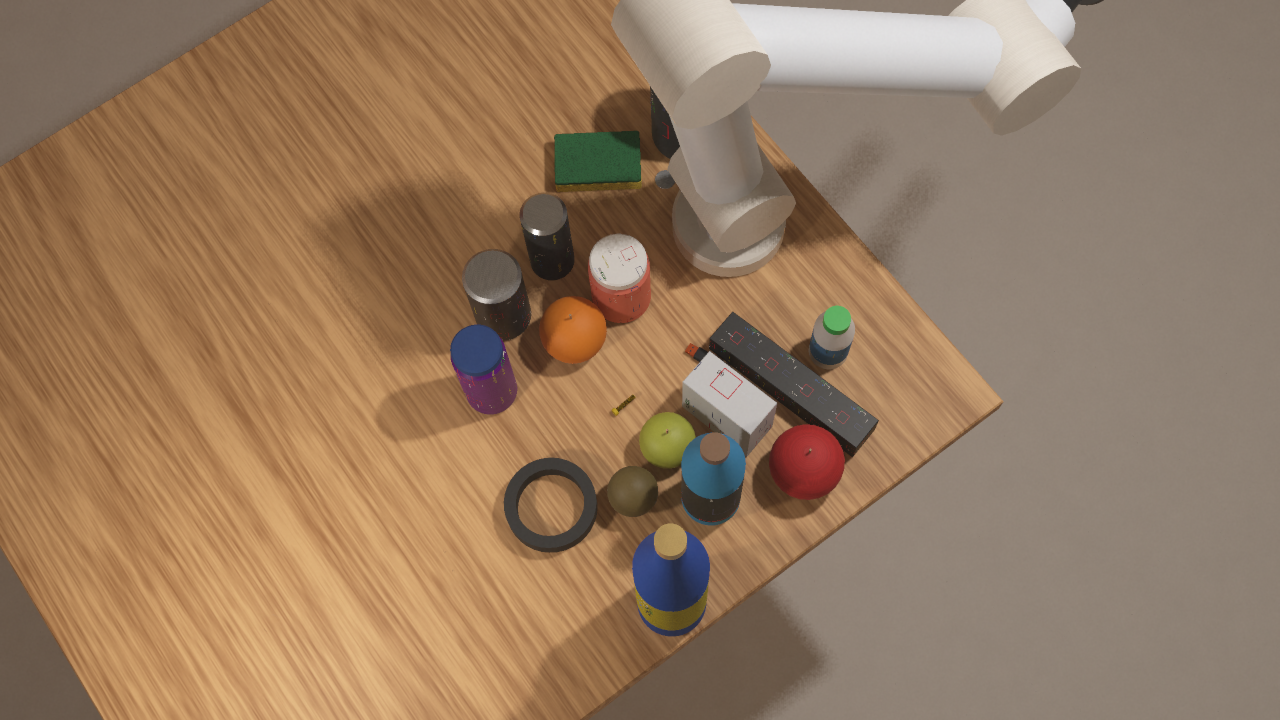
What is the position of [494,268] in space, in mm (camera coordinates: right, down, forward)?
(-160, -101, 1597)

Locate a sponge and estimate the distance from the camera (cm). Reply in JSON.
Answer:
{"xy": [597, 161], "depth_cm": 174.8}

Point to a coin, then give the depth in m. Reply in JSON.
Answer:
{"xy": [664, 180], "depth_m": 1.763}

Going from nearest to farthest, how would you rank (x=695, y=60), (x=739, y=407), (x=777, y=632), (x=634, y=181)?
(x=695, y=60), (x=739, y=407), (x=634, y=181), (x=777, y=632)

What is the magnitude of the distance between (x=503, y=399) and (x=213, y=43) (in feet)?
2.08

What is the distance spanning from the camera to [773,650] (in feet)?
8.09

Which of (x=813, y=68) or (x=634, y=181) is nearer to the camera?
(x=813, y=68)

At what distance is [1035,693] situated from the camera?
7.972 ft

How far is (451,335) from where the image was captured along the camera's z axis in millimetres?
1703

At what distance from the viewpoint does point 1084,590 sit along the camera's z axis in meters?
2.49

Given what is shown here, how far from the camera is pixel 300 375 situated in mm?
1690

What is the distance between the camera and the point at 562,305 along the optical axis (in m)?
1.64

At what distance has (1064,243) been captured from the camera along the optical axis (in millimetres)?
2710

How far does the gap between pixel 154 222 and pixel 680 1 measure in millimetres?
809

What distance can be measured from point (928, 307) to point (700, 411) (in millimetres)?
1155

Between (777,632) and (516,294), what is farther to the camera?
(777,632)

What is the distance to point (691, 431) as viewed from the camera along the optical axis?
160.8 cm

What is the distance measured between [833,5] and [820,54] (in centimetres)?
164.6

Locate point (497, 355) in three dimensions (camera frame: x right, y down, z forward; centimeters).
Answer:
(-15.1, -0.5, 153.9)
